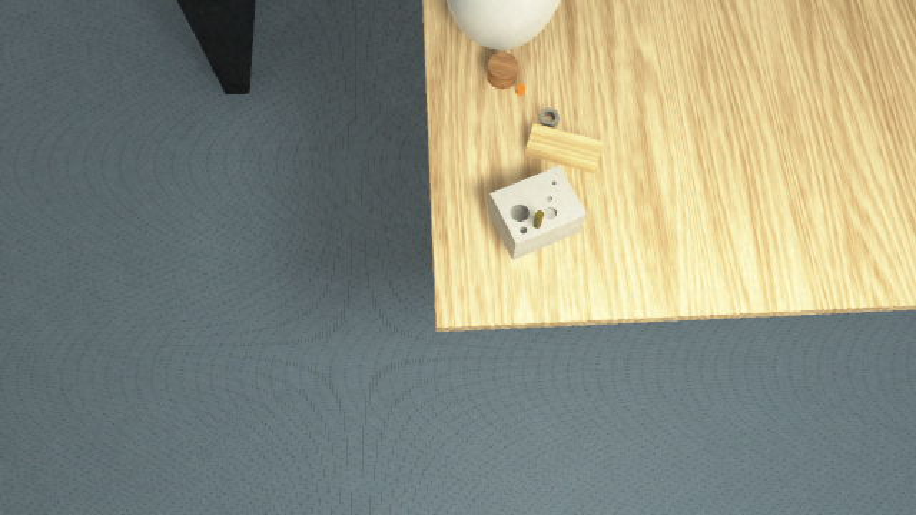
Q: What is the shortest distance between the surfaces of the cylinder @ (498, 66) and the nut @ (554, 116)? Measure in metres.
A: 0.08
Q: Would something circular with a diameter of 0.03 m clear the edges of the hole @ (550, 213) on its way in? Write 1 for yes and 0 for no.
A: 0
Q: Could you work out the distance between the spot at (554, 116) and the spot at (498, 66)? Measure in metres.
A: 0.13
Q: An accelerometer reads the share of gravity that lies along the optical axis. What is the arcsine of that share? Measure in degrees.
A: 69
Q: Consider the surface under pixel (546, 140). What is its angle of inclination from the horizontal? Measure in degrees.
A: 0
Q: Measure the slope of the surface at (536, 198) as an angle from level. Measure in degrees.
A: 0
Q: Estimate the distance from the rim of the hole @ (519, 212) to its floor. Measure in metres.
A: 0.02
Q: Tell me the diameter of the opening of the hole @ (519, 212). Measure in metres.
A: 0.03
